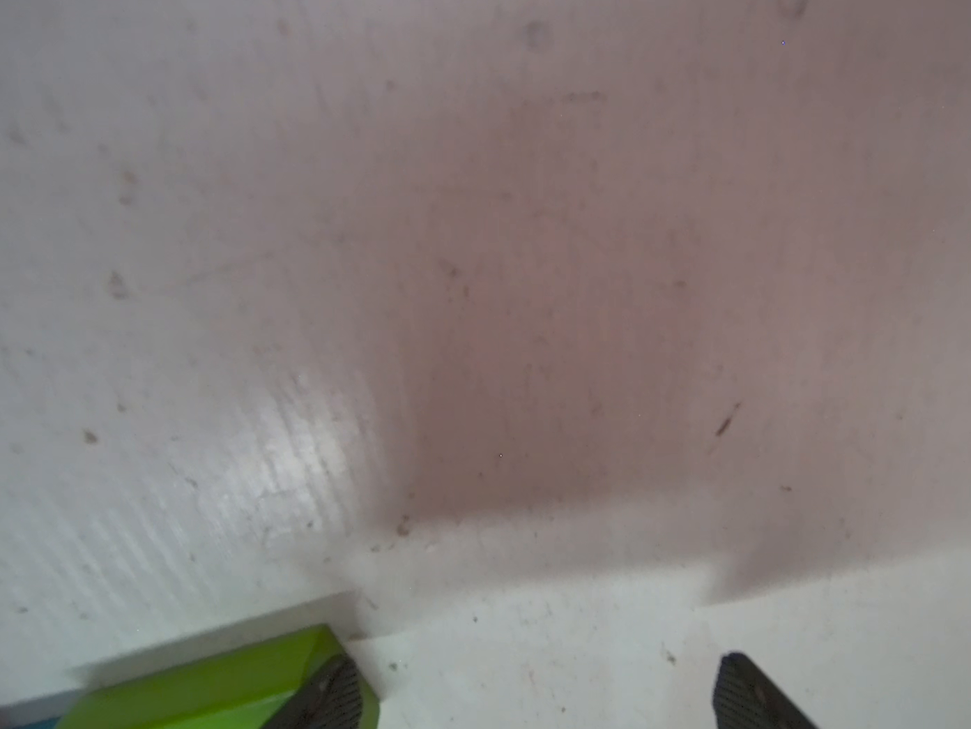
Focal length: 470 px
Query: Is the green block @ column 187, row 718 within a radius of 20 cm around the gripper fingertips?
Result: Yes.
